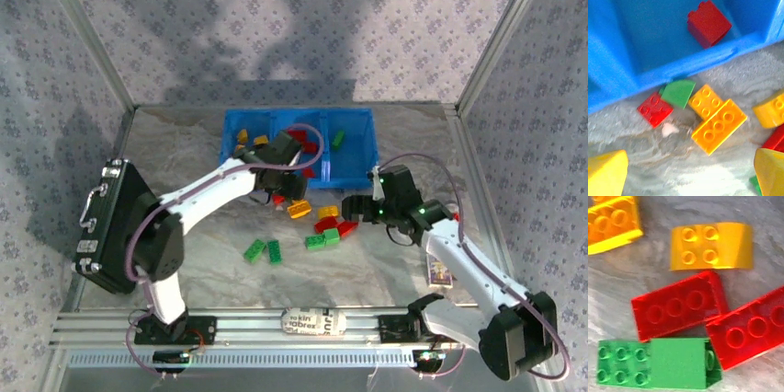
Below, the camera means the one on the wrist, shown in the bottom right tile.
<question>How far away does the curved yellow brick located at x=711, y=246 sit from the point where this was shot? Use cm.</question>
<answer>Roughly 23cm.</answer>
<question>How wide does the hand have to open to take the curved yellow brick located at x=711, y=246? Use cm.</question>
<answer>Somewhere near 3cm.</answer>
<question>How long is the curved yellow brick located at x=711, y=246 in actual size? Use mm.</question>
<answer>Probably 60mm.</answer>
